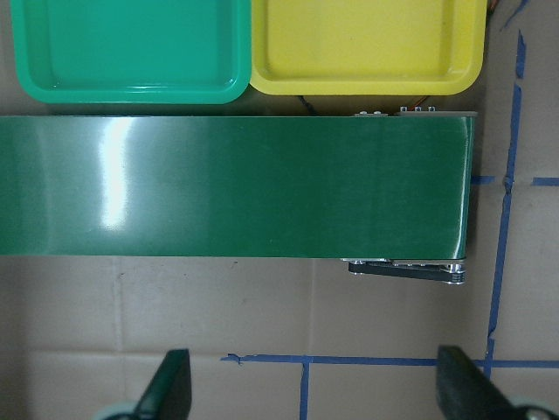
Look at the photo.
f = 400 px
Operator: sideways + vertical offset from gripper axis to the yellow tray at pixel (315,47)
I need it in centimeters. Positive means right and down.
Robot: [2.6, -21.6]
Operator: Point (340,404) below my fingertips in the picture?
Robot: yes
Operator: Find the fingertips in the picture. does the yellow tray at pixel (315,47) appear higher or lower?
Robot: higher
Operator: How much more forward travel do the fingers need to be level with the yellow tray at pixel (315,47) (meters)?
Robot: 0.325
